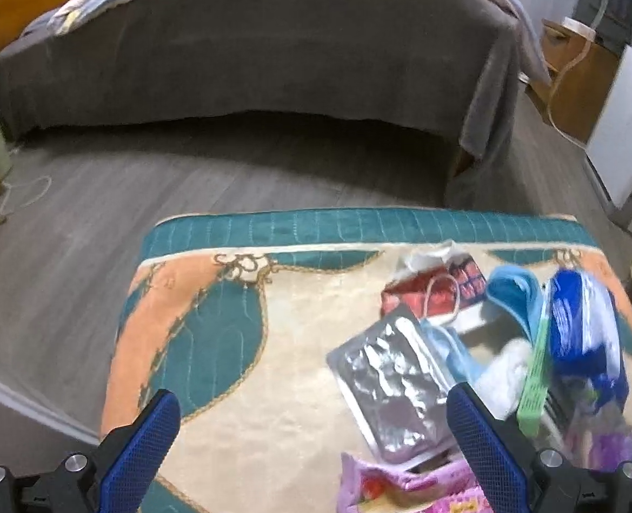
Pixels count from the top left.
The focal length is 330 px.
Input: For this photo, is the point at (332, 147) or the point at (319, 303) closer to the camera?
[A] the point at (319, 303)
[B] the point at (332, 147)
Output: A
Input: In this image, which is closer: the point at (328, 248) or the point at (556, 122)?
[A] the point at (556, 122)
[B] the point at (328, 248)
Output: B
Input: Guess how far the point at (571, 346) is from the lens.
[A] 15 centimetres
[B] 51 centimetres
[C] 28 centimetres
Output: A
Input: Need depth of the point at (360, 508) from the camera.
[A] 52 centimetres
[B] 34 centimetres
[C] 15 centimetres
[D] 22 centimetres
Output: C
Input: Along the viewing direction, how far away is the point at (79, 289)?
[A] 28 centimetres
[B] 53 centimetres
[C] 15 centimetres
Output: B
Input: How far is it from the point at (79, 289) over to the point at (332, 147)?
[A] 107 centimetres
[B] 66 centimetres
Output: B
